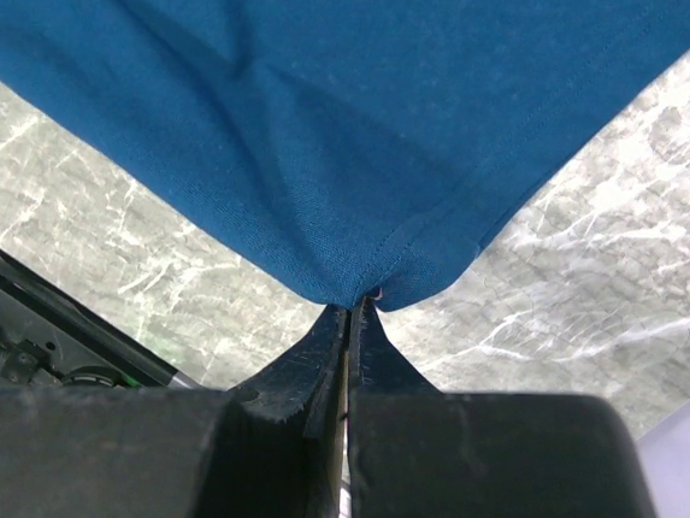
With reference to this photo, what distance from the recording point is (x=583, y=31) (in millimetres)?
191

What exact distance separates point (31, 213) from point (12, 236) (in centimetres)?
2.2

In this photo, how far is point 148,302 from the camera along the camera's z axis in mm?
282

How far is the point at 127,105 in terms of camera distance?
219mm

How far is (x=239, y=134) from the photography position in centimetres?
22.1

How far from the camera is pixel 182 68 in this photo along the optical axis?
219 mm

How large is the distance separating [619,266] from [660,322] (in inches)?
1.53

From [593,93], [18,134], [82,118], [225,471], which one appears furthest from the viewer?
[18,134]

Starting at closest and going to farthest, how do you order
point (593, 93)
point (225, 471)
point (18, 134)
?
point (225, 471) < point (593, 93) < point (18, 134)

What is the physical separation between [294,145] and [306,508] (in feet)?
0.577

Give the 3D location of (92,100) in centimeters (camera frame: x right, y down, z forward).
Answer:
(-11.6, -7.3, 22.1)

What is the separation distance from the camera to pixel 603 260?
8.98 inches

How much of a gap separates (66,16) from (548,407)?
0.265m

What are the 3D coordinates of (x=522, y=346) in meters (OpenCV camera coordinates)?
(0.096, 0.047, 0.252)

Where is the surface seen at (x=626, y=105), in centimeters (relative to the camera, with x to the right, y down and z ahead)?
(12.4, -6.8, 20.0)

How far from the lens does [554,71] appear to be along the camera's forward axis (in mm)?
198

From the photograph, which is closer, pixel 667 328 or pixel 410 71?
pixel 410 71

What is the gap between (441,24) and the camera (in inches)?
7.86

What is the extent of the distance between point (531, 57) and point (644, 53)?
0.153 ft

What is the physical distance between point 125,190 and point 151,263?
42 mm

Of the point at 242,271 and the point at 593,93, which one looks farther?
the point at 242,271

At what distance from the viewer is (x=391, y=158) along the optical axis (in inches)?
8.77

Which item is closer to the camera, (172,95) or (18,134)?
(172,95)
